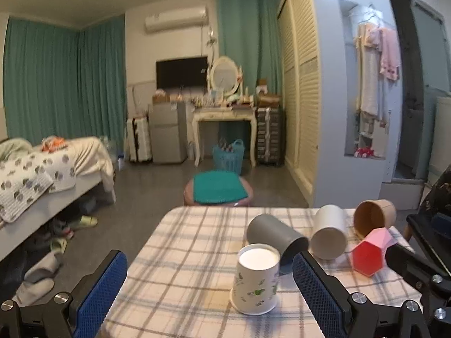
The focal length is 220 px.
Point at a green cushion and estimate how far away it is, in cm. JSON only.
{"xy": [214, 187], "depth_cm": 80.8}
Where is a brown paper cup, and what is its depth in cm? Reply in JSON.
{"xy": [372, 214], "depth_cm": 39.5}
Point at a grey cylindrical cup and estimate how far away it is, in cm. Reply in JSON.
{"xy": [265, 228], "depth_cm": 35.5}
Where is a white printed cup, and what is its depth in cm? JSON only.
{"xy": [253, 295], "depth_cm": 25.2}
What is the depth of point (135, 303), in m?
0.287
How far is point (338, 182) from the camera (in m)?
1.386
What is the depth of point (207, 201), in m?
0.703
